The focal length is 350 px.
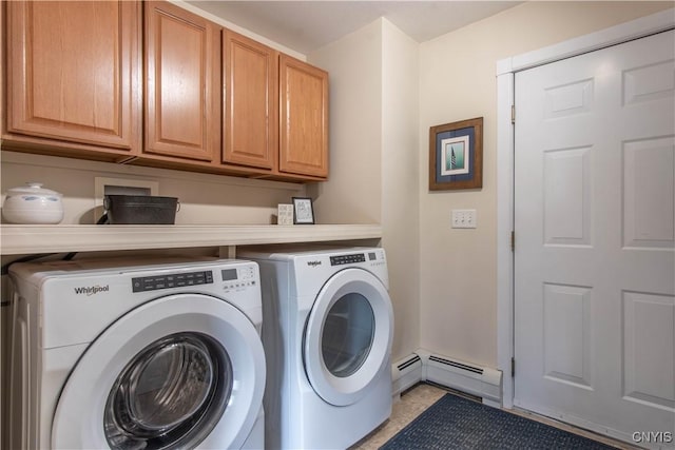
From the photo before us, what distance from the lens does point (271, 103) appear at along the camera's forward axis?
194 centimetres

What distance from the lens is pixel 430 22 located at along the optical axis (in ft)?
6.98

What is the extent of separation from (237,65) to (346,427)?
182 cm

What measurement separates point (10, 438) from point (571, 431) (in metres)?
2.37

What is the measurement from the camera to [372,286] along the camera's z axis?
1.71 m

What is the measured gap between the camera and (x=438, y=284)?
231 cm

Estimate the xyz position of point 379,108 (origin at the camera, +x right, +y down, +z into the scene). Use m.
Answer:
(0.25, -0.70, 2.11)

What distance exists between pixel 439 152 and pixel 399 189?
0.37 meters

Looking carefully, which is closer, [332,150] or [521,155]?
[521,155]

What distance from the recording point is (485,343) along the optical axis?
6.92 feet

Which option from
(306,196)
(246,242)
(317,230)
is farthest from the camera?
(306,196)

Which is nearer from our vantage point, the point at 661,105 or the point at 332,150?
the point at 661,105

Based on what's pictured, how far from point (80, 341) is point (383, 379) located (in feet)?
4.41

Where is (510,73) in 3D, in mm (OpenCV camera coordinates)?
(985, -862, 1989)

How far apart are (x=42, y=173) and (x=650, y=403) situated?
114 inches

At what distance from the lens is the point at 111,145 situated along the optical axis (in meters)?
1.41

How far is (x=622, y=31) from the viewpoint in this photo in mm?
1650

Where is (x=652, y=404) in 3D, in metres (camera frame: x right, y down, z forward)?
(1.45, 0.83, 1.62)

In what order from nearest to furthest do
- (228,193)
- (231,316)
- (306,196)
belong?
1. (231,316)
2. (228,193)
3. (306,196)

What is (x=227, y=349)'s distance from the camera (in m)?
1.20

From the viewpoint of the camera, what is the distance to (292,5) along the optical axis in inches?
76.0

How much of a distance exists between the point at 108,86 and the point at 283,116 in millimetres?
858

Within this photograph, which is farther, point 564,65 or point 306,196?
point 306,196
